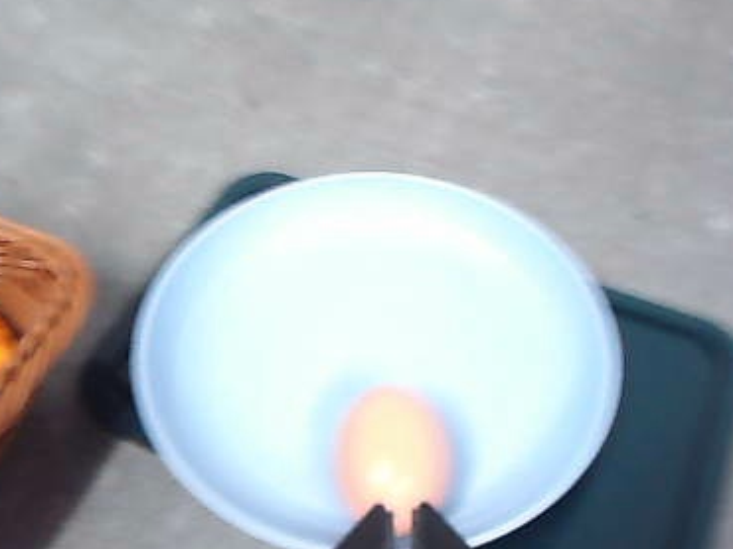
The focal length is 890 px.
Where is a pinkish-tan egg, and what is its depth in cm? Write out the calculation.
Location: (392, 441)
Opposite edges: (339, 455), (451, 466)
Size in pixels = sqrt((451 - 339)^2 + (466 - 455)^2) = 113 px
True size: about 4.4 cm
Distance from the camera = focal length * true size / size in pixels = 890 * 4.4 / 113 = 34.7 cm
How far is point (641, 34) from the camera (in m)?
0.563
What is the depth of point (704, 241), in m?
0.457
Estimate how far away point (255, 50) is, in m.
0.541
